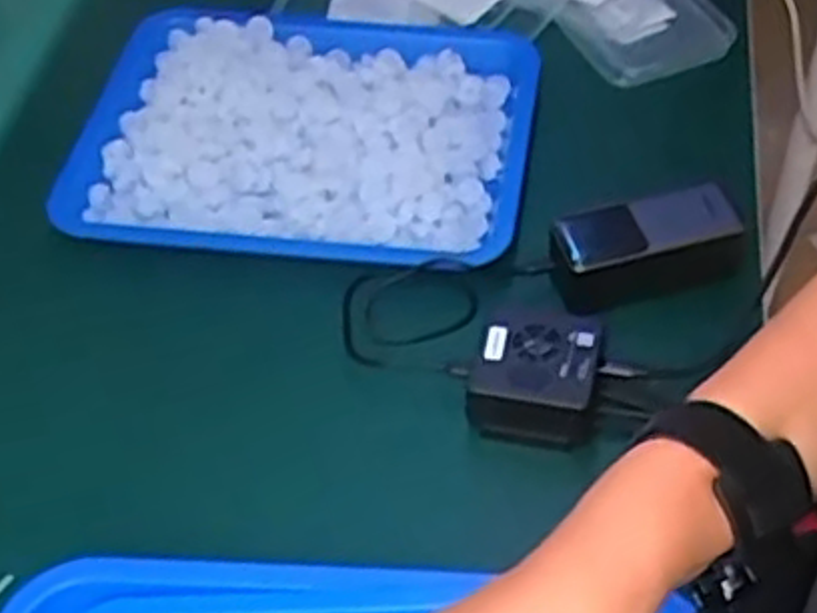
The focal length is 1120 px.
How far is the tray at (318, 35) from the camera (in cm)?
84.5
